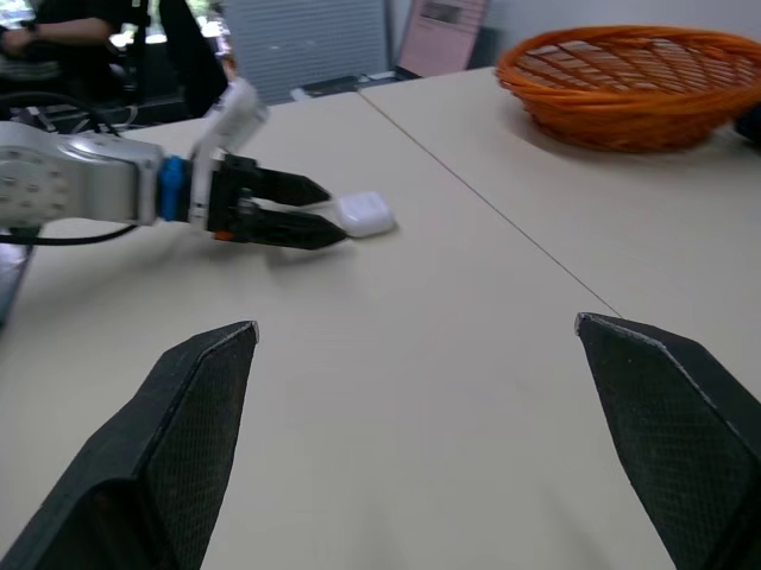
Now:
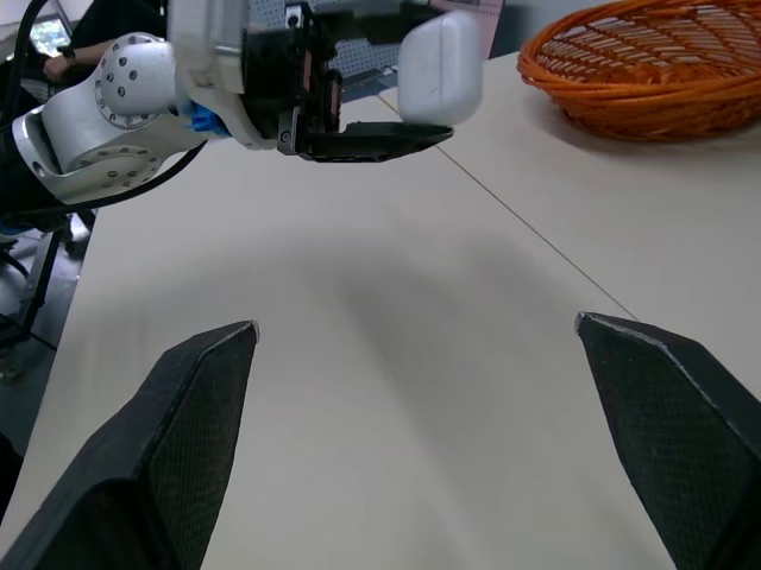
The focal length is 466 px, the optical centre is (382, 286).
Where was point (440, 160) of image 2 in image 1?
[420, 155]
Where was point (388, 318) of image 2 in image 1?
[366, 283]
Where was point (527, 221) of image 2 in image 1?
[499, 209]
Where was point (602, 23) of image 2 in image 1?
[571, 45]
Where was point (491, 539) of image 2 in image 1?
[465, 474]
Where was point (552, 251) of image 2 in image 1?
[522, 235]
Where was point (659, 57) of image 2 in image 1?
[619, 81]
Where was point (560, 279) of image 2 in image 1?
[529, 259]
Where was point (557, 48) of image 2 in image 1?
[530, 62]
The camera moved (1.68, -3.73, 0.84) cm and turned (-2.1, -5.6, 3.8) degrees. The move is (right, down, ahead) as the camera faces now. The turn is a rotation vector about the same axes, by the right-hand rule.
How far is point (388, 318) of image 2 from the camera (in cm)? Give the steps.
Same point in image 1: (366, 283)
Lens distortion: small
Corrected for the turn = (366, 283) rotated by (2.1, 5.6, -3.8) degrees = (411, 265)
Disparity in y = 265 - 318 = -53 px
Pixels from centre = 265 - 286 = -21 px
Depth = (focal length * move down - pixels from centre * move ahead) / disparity = (466 * (-3.73) - (-21) * 0.84) / (-53) = (-1738.18 - (-17.64)) / (-53) = -1720.54 / (-53) = 32.5 cm
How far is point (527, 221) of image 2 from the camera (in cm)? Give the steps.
Same point in image 1: (499, 209)
Lens distortion: small
Corrected for the turn = (499, 209) rotated by (2.1, 5.6, -3.8) degrees = (544, 179)
Disparity in y = 179 - 221 = -42 px
Pixels from centre = 179 - 286 = -107 px
Depth = (focal length * move down - pixels from centre * move ahead) / disparity = (466 * (-3.73) - (-107) * 0.84) / (-42) = (-1738.18 - (-89.88)) / (-42) = -1648.3 / (-42) = 39.2 cm
